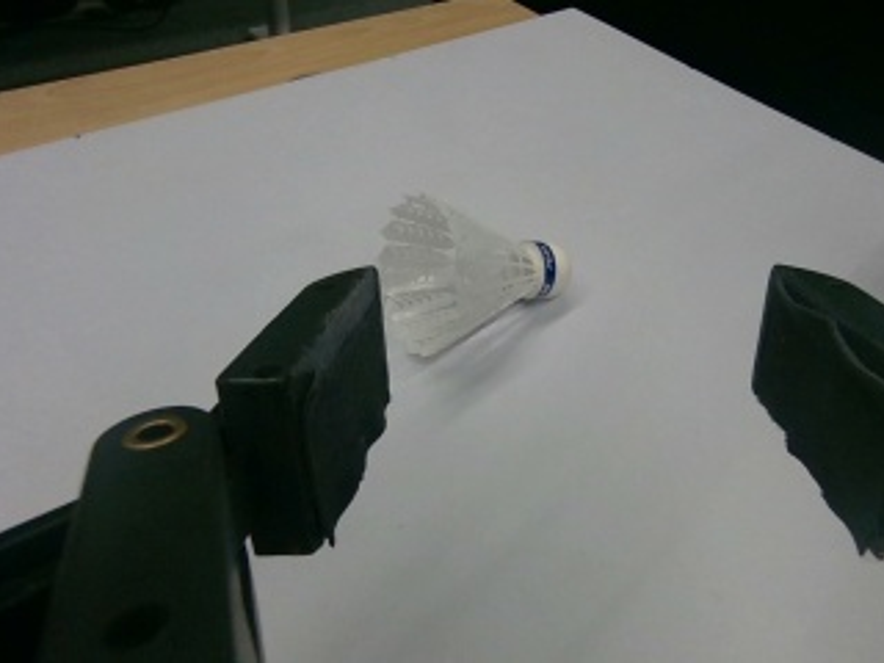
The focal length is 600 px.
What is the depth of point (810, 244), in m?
0.348
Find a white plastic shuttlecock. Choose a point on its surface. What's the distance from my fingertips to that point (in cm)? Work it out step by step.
Where the fingertips would meet: at (583, 342), depth ≈ 11.2 cm
White plastic shuttlecock: at (484, 274), depth ≈ 23.9 cm
Ahead = object depth - fingertip depth = 23.9 - 11.2 = 12.7 cm
Right of the fingertips ≈ -2.8 cm
Down from the fingertips ≈ -2.5 cm
Total distance = sqrt(ahead^2 + right^2 + down^2) = sqrt(12.7^2 + (-2.8)^2 + (-2.5)^2) = 13.2 cm
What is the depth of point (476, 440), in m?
0.227
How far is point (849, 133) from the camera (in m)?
0.529
